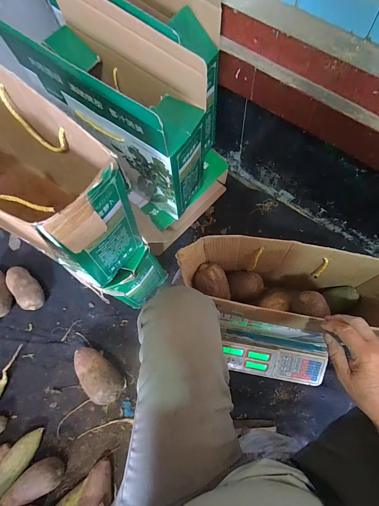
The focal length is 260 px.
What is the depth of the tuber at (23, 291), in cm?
78.3
